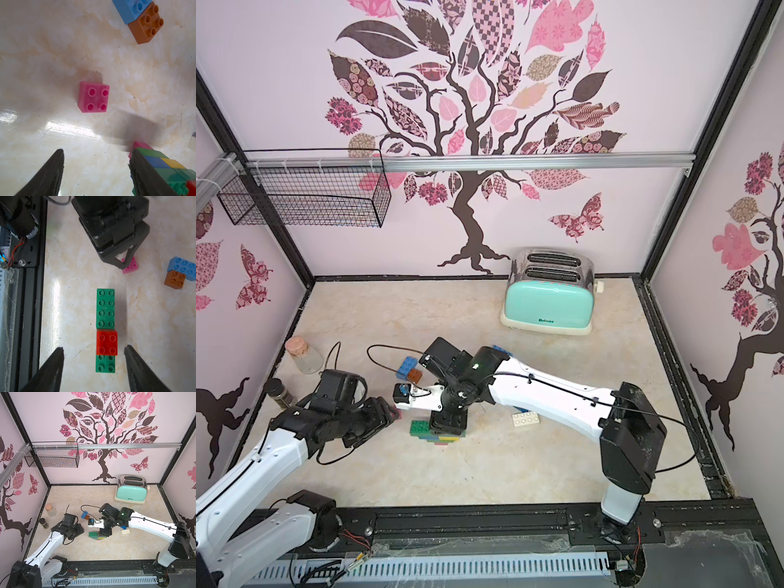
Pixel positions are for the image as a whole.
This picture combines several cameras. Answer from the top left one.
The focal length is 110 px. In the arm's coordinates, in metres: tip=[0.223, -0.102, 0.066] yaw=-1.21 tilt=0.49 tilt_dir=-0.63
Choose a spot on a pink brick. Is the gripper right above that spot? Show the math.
Pink brick: at (93, 96)
Where the gripper would land: (78, 126)
Error right in the image ≈ 0.014 m
Error up in the image ≈ 0.041 m
Image right, in the arm's axes = (cos(yaw), sin(yaw)) = (cos(-1.21), sin(-1.21)) = (0.353, -0.936)
Image up, in the arm's axes = (-sin(yaw), cos(yaw)) = (0.936, 0.353)
Move = error right × image right + error up × image up = 0.014 × (0.353, -0.936) + 0.041 × (0.936, 0.353) = (0.043, 0.001) m
Goal = tip + move = (0.223, -0.102) + (0.043, 0.001) = (0.266, -0.101) m
Distance to move = √(0.043² + 0.001²) = 0.043 m
Lined up (within 0.02 m)? 0.043 ≥ 0.02, so no
